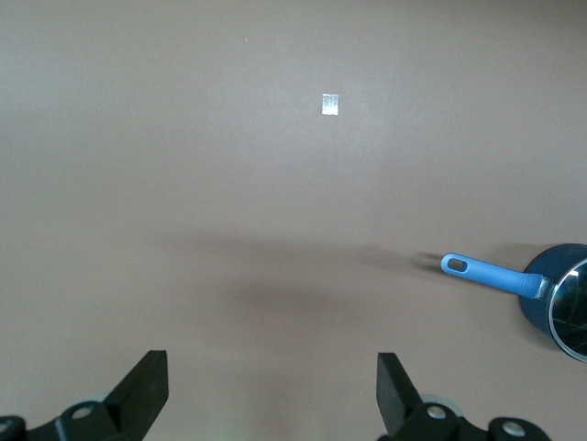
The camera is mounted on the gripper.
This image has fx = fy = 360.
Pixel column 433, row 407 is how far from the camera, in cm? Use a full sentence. Relative to the camera, pixel column 433, row 407 sits at a depth of 10.5 centimeters.
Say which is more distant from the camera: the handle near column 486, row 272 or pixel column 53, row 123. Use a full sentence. Between pixel column 53, row 123 and the handle near column 486, row 272, the one that lies farther from the camera is pixel column 53, row 123.
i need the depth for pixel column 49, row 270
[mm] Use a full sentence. Pixel column 49, row 270 lies at roughly 607 millimeters from the camera.
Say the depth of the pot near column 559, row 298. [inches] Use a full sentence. From the lens, the pot near column 559, row 298 is about 20.6 inches away.
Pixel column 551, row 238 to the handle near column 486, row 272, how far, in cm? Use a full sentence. The direct distance between pixel column 551, row 238 and the handle near column 486, row 272 works out to 18.0 centimeters.
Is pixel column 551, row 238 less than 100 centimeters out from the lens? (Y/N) Y
